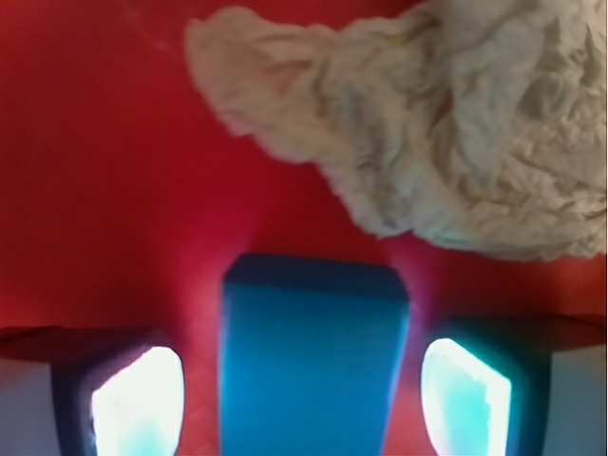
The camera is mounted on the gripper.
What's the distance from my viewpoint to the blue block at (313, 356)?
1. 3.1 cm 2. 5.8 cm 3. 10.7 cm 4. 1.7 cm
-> 2.
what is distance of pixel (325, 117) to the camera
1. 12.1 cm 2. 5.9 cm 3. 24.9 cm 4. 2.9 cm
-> 2.
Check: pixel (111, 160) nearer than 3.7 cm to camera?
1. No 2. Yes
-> 1.
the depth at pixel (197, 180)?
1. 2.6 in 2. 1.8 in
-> 1.
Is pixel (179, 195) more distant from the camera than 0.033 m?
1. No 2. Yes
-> 2.
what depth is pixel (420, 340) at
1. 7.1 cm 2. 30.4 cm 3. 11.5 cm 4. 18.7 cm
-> 1.
